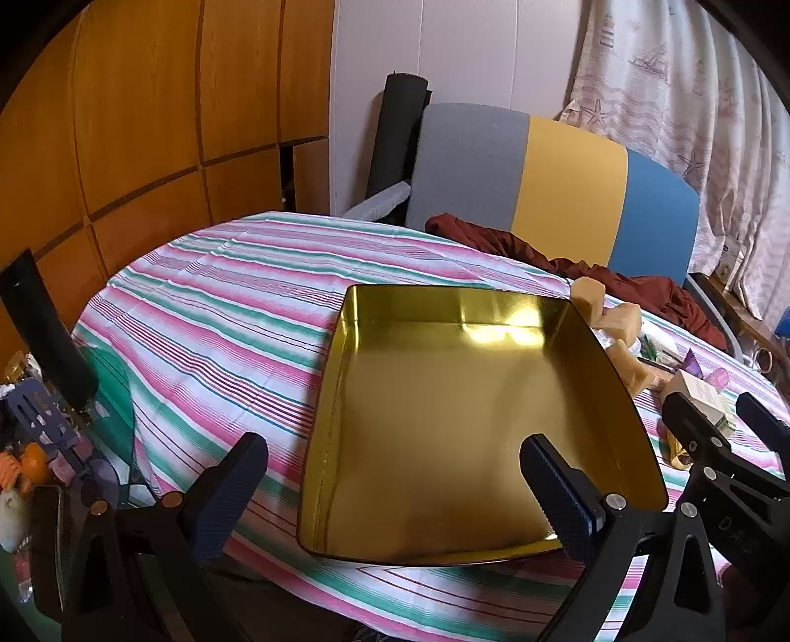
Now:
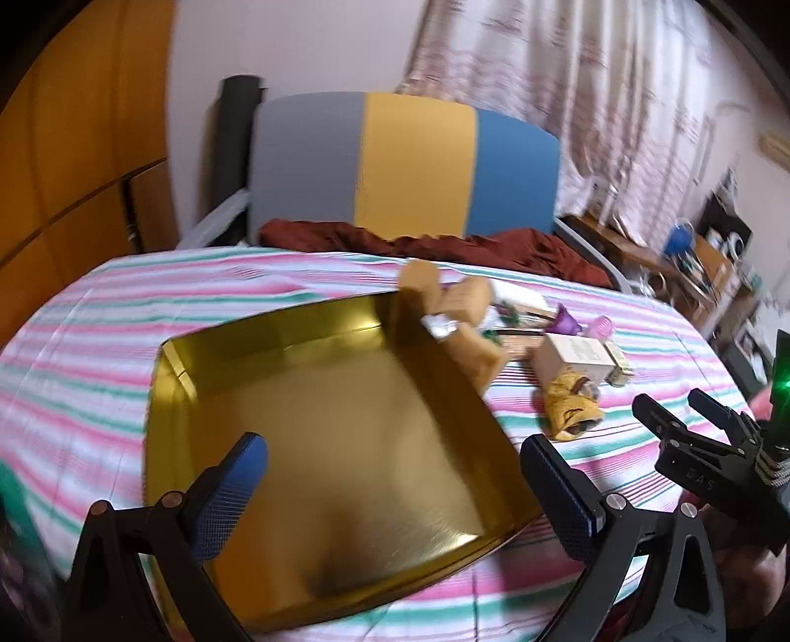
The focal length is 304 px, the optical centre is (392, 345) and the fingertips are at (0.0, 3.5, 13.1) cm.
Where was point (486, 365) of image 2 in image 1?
[635, 380]
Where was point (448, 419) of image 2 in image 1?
[593, 422]
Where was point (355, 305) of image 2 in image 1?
[531, 303]
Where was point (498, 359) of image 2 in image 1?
[646, 377]
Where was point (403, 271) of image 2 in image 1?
[571, 285]
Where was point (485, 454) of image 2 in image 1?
[620, 456]
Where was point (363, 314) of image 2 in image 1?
[534, 313]
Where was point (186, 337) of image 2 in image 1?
[374, 287]
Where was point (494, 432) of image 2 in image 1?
[640, 440]
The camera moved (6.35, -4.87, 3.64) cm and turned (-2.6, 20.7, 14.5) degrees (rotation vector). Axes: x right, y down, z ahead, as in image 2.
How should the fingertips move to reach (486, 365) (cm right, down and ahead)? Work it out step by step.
Same point in image 1: (635, 380)
Lens distortion: too large to triangulate
Depth: about 27.7 cm
Right of the camera: about 8.8 cm
Down from the camera: about 1.9 cm
From the fingertips = (right, down, depth) - fingertips = (8.8, 1.9, 27.7) - (0.0, 3.5, 13.1) = (8.8, -1.6, 14.6) cm
Would the fingertips close on that exact spot? no
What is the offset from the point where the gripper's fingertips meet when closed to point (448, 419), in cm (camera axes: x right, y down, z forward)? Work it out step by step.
Same point in image 1: (593, 422)
Lens distortion: noticeable, but triangulation still works here
Without the rotation = (593, 422) rotated by (2.6, -20.7, -14.5) degrees = (470, 365)
Disparity in y = 365 - 419 = -54 px
Pixels from centre = 365 - 345 = 20 px
Depth = (focal length * move down - pixels from centre * move ahead) / disparity = (304 * (-4.87) - 20 * 3.64) / (-54) = (-1480.48 - 72.8) / (-54) = -1553.28 / (-54) = 28.8 cm
Right of the camera: about 5.4 cm
Down from the camera: about 7.2 cm
From the fingertips = (right, down, depth) - fingertips = (5.4, 7.2, 28.8) - (0.0, 3.5, 13.1) = (5.4, 3.7, 15.7) cm
Would the fingertips close on that exact spot? no
